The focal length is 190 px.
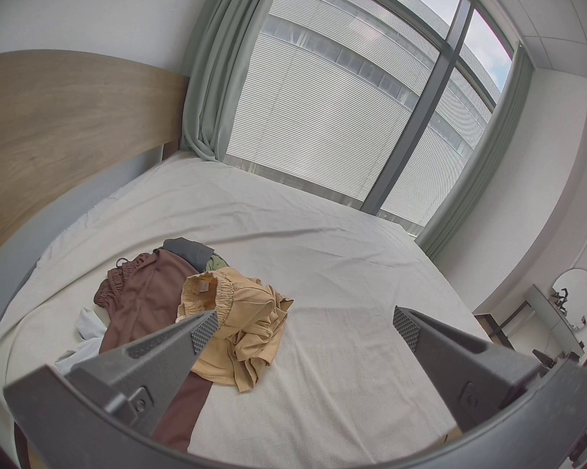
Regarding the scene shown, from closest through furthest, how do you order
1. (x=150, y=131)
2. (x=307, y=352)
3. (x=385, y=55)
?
(x=307, y=352) < (x=150, y=131) < (x=385, y=55)

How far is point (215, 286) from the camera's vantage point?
440mm

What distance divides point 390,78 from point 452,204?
1.316 m

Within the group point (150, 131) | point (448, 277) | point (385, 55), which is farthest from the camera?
point (448, 277)

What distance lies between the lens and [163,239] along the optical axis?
1.662ft

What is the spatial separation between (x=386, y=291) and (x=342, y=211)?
0.730m

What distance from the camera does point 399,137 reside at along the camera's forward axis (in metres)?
1.310

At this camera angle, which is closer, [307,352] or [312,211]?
[307,352]

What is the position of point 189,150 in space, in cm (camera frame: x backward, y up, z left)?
(-105.3, 53.1, 67.8)

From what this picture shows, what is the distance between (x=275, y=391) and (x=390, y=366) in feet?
1.162

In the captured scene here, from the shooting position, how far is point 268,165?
1.328 meters

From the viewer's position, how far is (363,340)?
51.4cm

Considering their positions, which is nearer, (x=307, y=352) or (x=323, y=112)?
(x=307, y=352)

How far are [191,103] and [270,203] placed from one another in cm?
75.6

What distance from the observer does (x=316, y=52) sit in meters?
0.898

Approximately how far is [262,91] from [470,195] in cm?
212.9

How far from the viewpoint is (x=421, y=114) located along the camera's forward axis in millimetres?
1124

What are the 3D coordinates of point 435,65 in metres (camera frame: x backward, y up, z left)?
(-0.939, 1.380, -1.178)

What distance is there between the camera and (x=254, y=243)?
26.92 inches

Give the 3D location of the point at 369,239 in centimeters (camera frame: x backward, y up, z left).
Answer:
(-111.1, -3.6, -46.8)

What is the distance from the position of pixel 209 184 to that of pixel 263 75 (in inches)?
31.56

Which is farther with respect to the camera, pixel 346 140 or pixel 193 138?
pixel 346 140

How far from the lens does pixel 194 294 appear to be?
0.401 m
